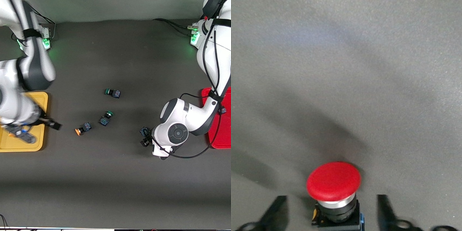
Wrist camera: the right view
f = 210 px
Operator: The red button located at [333, 181]: nearer than 0.6 inches to the end effector's fingertips? (yes/no)
Robot: no
